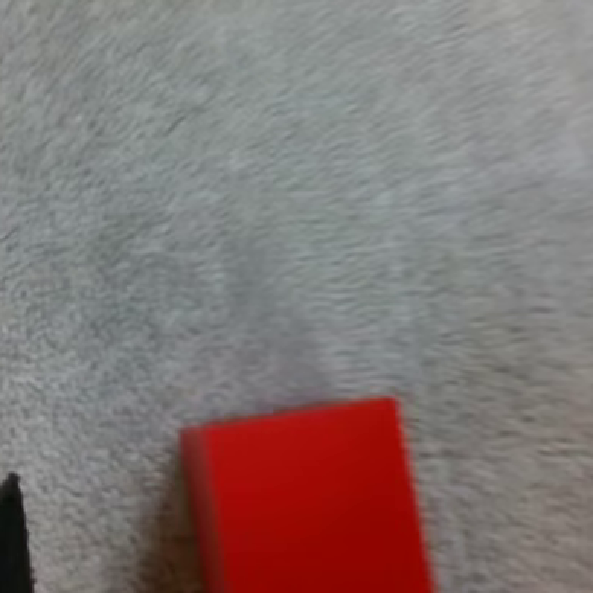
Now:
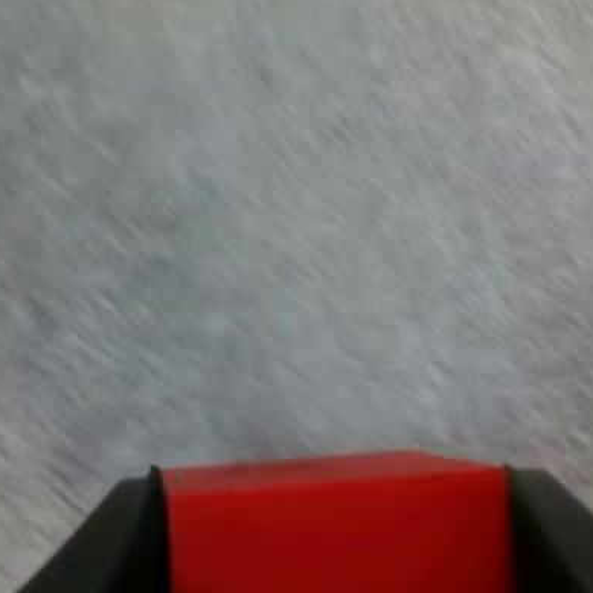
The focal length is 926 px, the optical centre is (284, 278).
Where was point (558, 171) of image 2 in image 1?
[517, 79]
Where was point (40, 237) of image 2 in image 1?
[103, 64]
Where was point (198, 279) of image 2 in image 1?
[226, 120]
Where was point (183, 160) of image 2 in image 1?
[225, 20]
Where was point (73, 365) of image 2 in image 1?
[120, 172]
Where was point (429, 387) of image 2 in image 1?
[394, 232]
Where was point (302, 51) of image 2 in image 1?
out of view
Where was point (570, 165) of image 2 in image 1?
[527, 76]
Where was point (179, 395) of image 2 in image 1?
[201, 209]
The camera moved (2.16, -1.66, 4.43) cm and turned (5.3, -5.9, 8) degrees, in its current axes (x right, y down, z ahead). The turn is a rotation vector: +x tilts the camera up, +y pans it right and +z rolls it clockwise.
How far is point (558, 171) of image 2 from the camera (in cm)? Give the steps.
Same point in image 1: (517, 79)
Lens distortion: small
Corrected for the turn = (517, 79) rotated by (-5.3, 5.9, -8) degrees = (591, 125)
Disparity in y = 125 − 171 = -46 px
Pixels from centre = 125 − 278 = -153 px
Depth = (focal length × move down − pixels from centre × move ahead) ÷ disparity = (926 × (-1.66) − (-153) × 4.43) ÷ (-46) = (-1537.16 − (-677.79)) ÷ (-46) = -859.37 ÷ (-46) = 18.7 cm
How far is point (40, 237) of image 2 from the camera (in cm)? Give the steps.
Same point in image 1: (103, 64)
Lens distortion: small
Corrected for the turn = (103, 64) rotated by (-5.3, 5.9, -8) degrees = (181, 175)
Disparity in x = 181 − 40 = 141 px
Pixels from centre = 181 − 284 = -103 px
Depth = (focal length × move right − pixels from centre × move ahead) ÷ disparity = (926 × 2.16 − (-103) × 4.43) ÷ 141 = (2000.16 − (-456.29)) ÷ 141 = 2456.45 ÷ 141 = 17.4 cm
